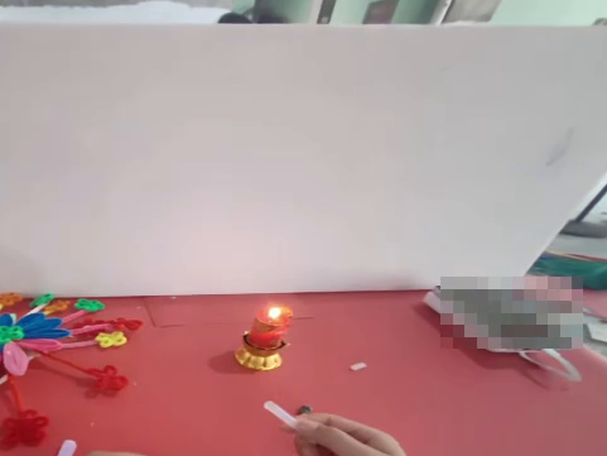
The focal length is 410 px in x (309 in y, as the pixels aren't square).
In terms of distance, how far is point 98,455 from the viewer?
22.1cm

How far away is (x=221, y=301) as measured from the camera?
607 millimetres

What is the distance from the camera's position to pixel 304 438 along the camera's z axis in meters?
0.29

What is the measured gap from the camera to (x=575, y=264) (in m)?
2.85

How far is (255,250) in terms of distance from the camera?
0.61m

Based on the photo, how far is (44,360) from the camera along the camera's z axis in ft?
1.20

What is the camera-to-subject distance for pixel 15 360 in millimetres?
332

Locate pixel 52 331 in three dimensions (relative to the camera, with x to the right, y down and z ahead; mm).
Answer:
(-269, 143, 390)

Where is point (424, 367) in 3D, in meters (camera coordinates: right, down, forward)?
(0.143, 0.219, 0.537)

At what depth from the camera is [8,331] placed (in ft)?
1.20

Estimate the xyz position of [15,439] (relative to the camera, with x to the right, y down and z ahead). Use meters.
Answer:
(-0.235, 0.236, 0.256)

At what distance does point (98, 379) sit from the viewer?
1.156 feet

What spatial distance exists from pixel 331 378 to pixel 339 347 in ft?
0.23
